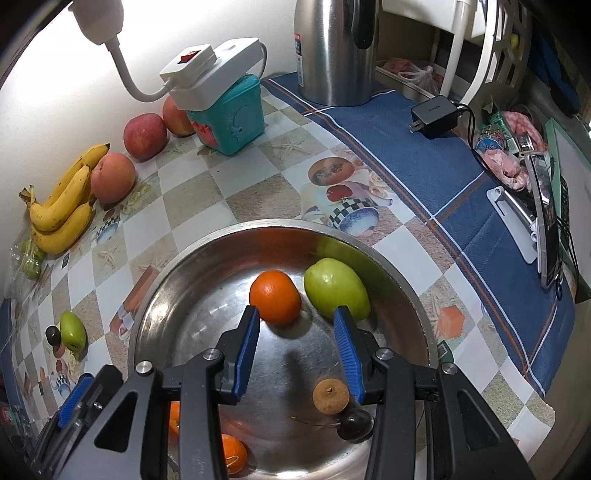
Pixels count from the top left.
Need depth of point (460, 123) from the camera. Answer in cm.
26.5cm
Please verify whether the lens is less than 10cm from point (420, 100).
no
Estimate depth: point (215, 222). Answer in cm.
21.5cm
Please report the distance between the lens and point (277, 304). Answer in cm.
14.8cm
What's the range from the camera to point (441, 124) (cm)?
23.1cm
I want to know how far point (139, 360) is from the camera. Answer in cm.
13.8cm
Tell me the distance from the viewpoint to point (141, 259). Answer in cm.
20.6cm
